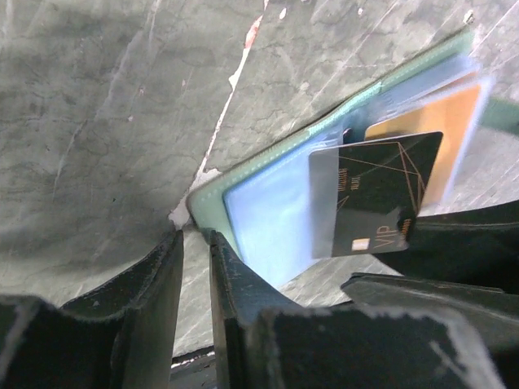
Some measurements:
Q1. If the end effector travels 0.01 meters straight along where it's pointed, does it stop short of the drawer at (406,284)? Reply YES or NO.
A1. This photo doesn't show any drawer.

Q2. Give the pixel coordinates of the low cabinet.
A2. This image doesn't seem to have a low cabinet in it.

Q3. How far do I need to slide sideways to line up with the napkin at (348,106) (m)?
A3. I can't spot any napkin.

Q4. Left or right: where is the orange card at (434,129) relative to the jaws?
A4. Right.

